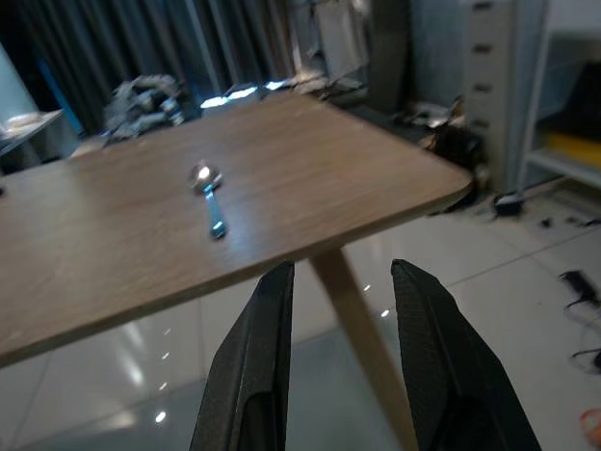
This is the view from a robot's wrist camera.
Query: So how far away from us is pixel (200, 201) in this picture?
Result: 0.477 m
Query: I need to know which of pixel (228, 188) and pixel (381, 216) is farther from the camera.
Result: pixel (228, 188)
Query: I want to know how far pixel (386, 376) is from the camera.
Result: 0.530 m
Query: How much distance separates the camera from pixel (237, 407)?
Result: 0.065 m
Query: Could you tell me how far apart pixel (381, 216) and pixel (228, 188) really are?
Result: 0.218 m
